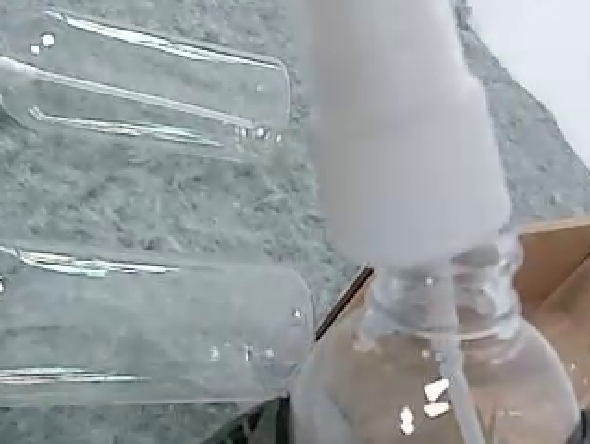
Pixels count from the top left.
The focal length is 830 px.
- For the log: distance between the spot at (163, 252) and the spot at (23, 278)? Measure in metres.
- Approximately 0.048 m.
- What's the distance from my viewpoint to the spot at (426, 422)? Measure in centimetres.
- 11.3 cm, roughly.
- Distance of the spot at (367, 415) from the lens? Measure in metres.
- Maybe 0.116 m.
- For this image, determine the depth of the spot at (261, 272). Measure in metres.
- I'd estimate 0.310 m.
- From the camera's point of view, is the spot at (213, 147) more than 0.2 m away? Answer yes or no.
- yes
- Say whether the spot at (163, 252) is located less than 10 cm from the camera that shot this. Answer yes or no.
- no
